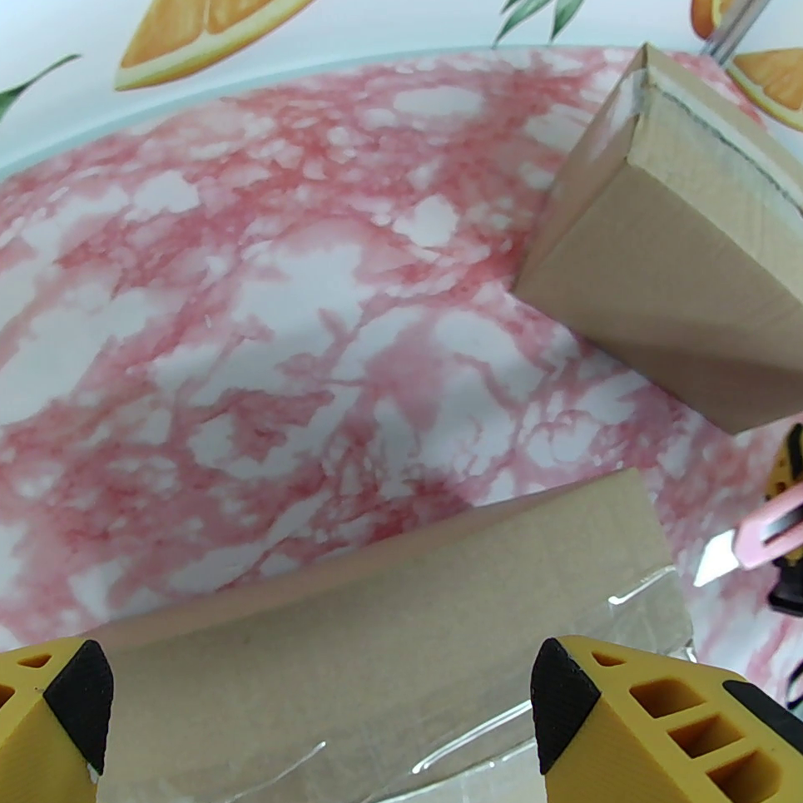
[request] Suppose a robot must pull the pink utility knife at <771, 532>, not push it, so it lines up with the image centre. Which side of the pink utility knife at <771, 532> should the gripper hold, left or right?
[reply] left
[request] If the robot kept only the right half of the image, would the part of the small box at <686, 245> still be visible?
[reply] yes
